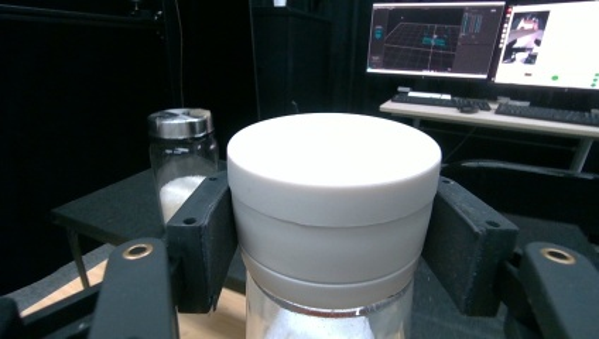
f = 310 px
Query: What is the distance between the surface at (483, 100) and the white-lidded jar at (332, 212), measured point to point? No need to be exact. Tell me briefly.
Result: About 73 inches, straight-line.
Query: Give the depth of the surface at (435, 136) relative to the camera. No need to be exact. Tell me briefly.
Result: I'd estimate 70 inches.
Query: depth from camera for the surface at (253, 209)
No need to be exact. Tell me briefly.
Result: I'd estimate 3 inches.
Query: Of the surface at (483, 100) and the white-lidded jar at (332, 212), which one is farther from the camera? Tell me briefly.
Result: The surface at (483, 100), I'd say.
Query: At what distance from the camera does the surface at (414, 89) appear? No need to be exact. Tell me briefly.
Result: Roughly 71 inches.
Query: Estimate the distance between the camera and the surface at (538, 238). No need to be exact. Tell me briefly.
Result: Maybe 12 inches.
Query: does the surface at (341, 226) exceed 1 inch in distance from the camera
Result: Yes.
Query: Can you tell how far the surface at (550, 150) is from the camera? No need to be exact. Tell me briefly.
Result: Its depth is about 60 inches.
